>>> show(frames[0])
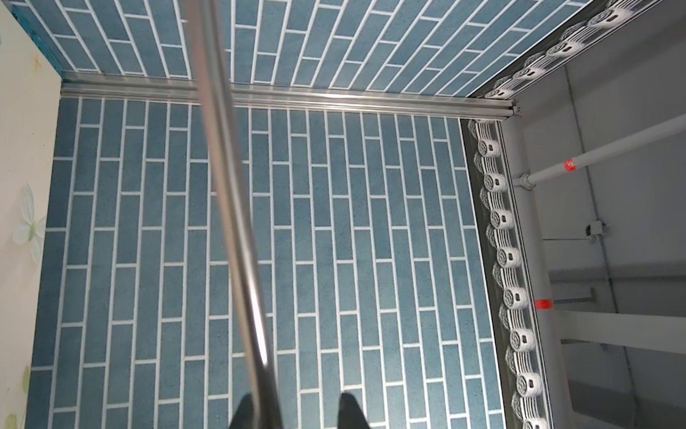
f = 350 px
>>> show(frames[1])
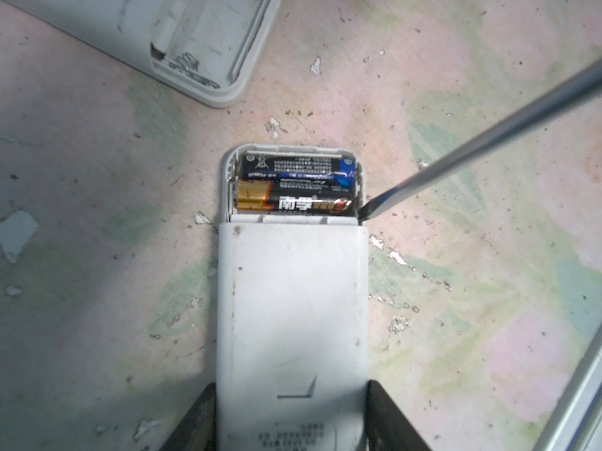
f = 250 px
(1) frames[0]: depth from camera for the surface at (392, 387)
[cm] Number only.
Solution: 70.2
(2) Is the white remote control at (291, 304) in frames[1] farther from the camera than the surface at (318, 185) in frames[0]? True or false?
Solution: false
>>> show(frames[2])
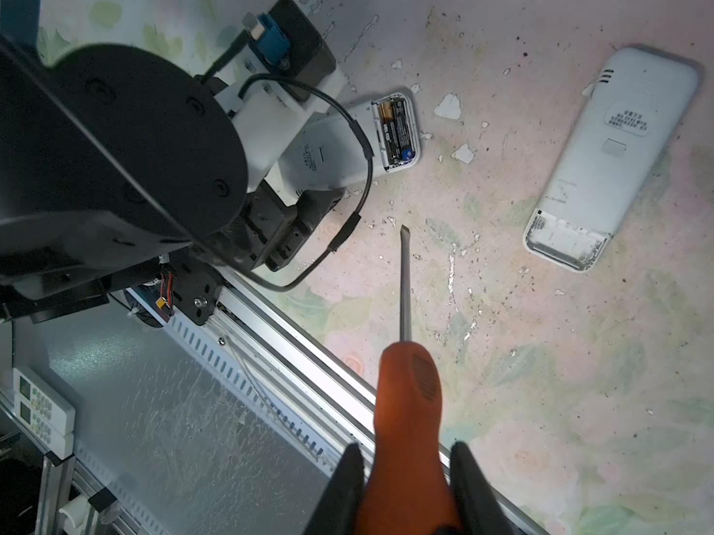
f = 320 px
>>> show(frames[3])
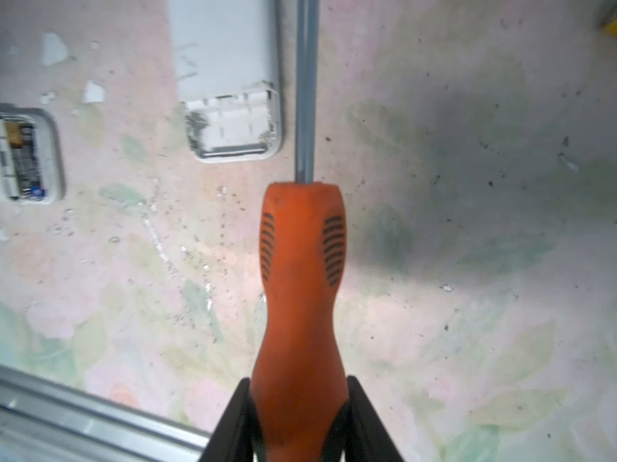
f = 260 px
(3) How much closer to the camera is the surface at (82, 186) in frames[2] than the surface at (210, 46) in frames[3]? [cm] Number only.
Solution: 3.2
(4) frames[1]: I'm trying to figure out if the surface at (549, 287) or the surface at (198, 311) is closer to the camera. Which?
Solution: surface at (198, 311)
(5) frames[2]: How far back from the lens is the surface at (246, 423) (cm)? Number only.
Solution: 43.2
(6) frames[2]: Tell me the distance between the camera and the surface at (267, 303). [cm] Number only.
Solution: 38.1
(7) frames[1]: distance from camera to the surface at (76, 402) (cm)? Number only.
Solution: 8.3
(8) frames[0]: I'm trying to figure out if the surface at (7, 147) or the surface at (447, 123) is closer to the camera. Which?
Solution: surface at (7, 147)
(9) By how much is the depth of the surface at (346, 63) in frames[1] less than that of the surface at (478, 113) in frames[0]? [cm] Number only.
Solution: 74.1
